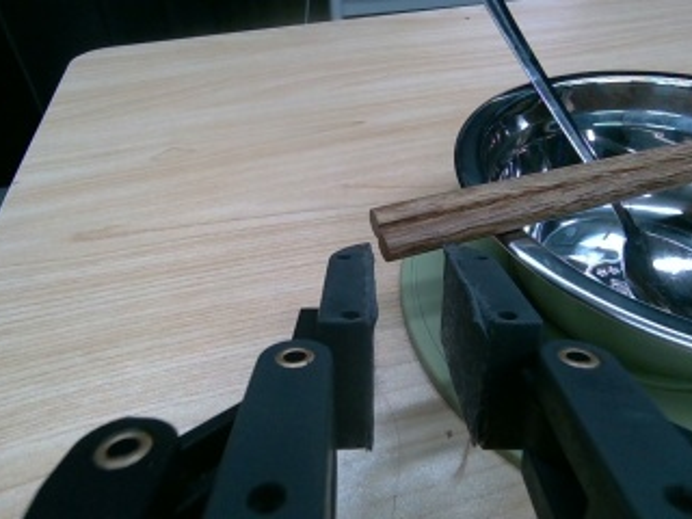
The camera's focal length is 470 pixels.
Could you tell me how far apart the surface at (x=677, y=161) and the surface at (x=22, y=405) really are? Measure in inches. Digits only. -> 7.6
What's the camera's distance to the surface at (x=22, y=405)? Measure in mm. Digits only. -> 143
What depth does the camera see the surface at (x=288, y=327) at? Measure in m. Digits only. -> 0.160
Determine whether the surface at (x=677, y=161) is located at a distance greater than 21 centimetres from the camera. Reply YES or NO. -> NO
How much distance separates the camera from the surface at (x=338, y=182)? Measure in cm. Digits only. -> 22.0
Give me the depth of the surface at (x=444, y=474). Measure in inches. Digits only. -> 4.8
